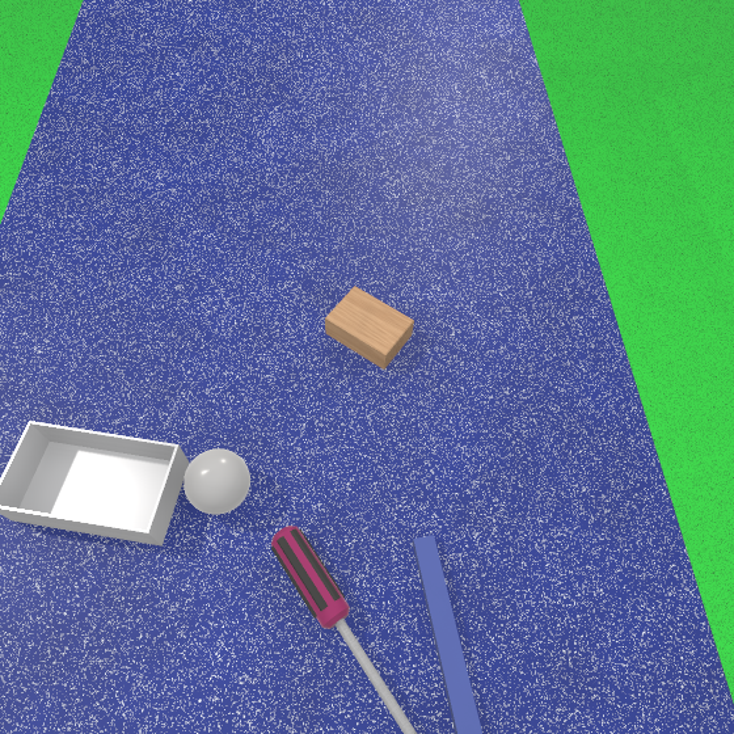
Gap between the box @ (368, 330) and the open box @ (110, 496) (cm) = 14.5
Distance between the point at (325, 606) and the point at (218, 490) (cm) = 9.7
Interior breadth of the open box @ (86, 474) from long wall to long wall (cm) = 5.6
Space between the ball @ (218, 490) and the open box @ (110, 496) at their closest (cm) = 0.8
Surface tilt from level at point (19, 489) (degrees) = 89
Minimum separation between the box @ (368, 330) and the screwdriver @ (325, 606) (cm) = 14.0
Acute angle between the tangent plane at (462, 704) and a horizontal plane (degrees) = 0
